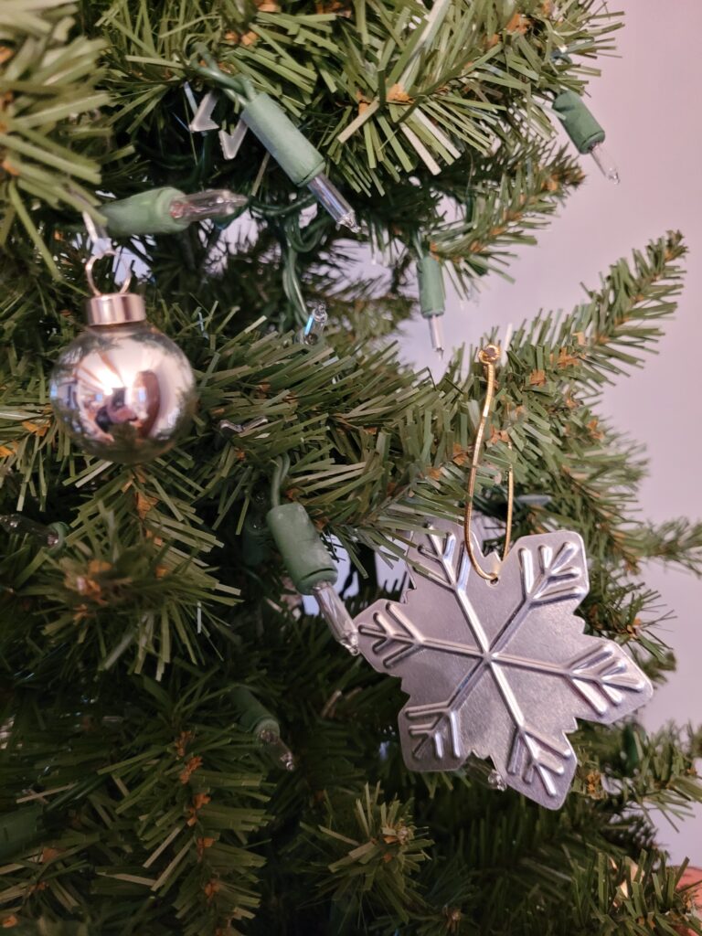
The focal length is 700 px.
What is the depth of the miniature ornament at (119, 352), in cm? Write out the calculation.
Endpoints: (92, 258), (92, 454)
Real size ≈ 5.2 cm
Apparent size = 454 - 258 = 196 px
Depth = focal length × real size / apparent size = 700 × 5.2 / 196 = 18.6 cm
